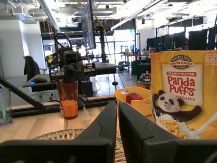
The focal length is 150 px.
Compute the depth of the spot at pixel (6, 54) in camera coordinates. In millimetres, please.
5235 mm.
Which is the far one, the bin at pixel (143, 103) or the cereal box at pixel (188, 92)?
The bin.
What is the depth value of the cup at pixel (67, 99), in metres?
0.627 m.
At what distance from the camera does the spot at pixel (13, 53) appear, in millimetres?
5252 mm.
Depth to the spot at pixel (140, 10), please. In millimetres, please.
4890 mm.
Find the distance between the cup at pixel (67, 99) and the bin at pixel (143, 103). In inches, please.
12.2 in.
